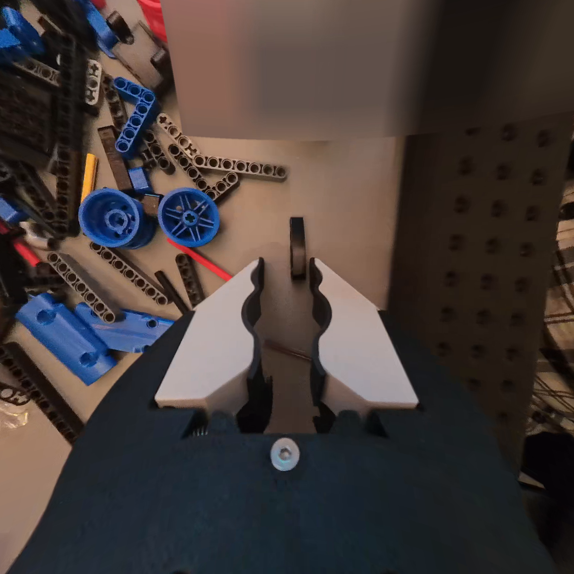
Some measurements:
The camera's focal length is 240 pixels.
Q: How far is the blue hubs at (x=187, y=217) from where the picture was taken? Tell me briefly.
A: The depth is 131 millimetres.
Q: Answer this for the image: the spot at pixel (x=484, y=510) closer to the camera than the spot at pixel (x=289, y=181)? Reply YES or NO.
A: YES
Q: depth check: the spot at pixel (x=271, y=425) beyond the spot at pixel (x=213, y=210)? Reply YES or NO.
A: YES
Q: Depth reading at the spot at pixel (x=156, y=555)? Tell me briefly.
A: 38 millimetres from the camera.
Q: Which is farther out, the spot at pixel (x=89, y=210) or the spot at pixel (x=381, y=371)? Tell me briefly.
A: the spot at pixel (x=89, y=210)
